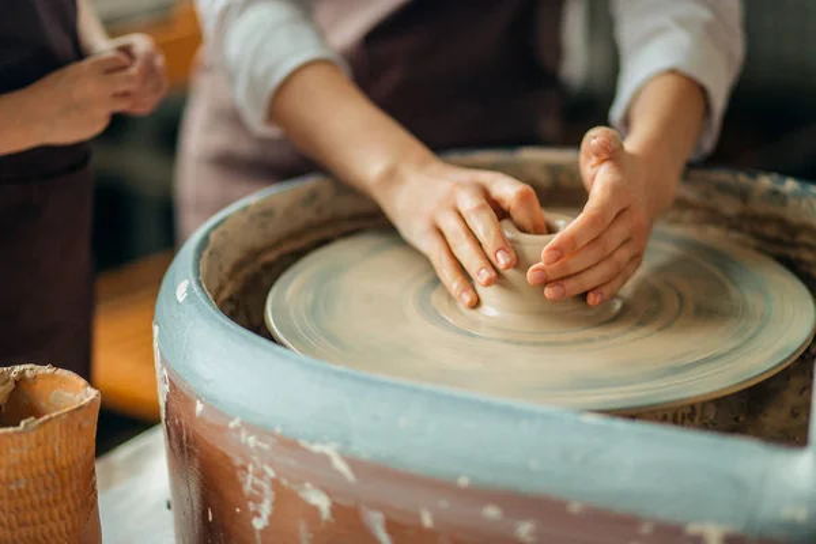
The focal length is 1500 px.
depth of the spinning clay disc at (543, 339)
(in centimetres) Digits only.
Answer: 85.9
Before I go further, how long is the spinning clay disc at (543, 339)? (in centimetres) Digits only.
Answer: 32.0
